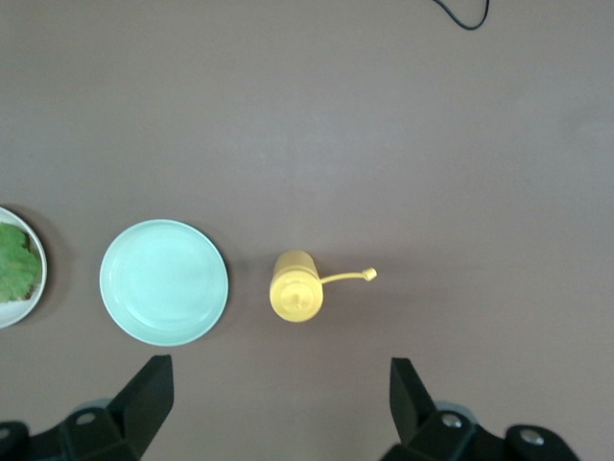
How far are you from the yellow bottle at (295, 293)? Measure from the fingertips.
255mm.

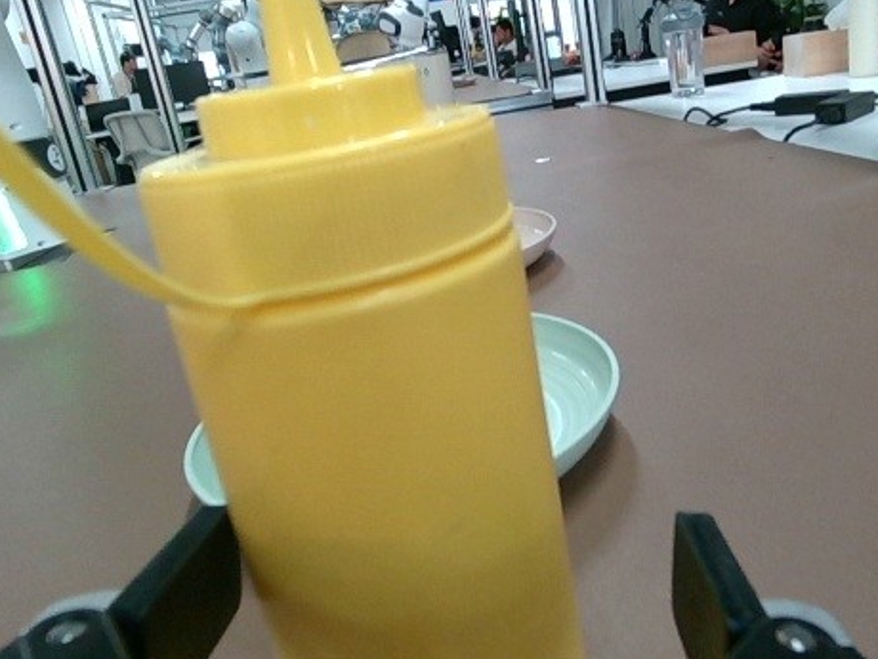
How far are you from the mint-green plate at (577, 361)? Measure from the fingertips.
216mm.

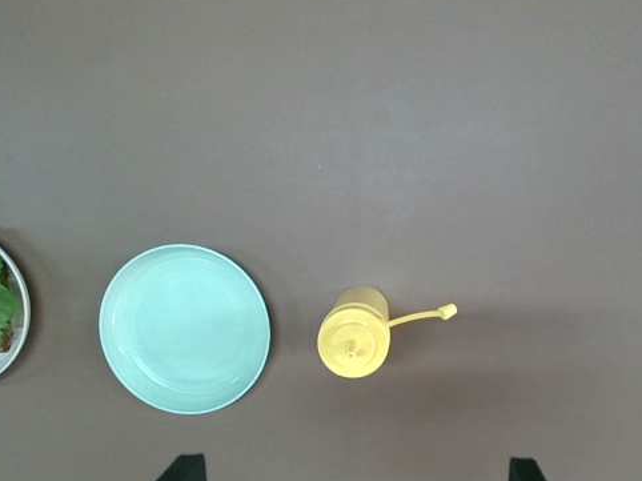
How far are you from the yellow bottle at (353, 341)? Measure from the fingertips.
266mm.

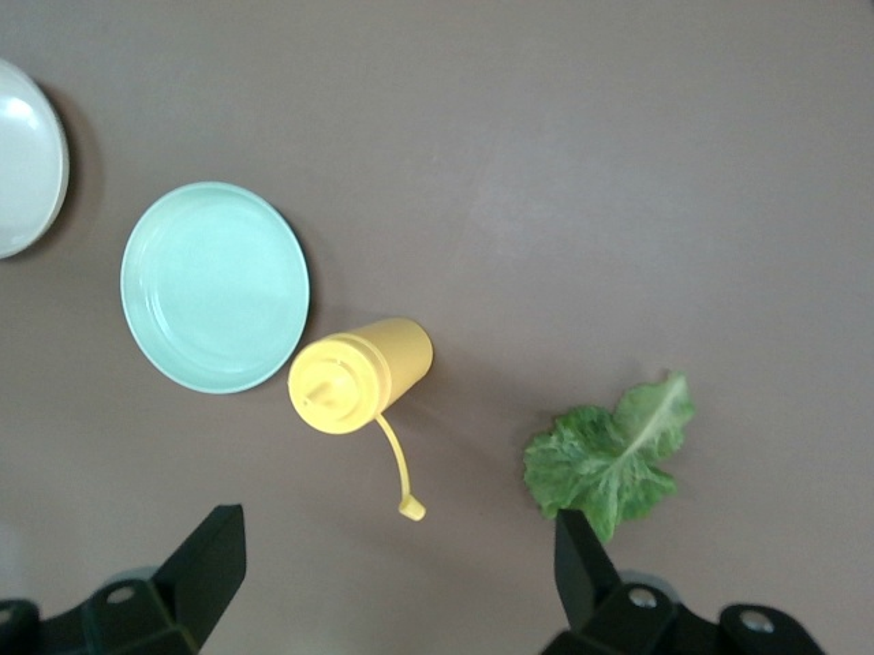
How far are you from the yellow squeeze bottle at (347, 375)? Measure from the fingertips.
153mm.

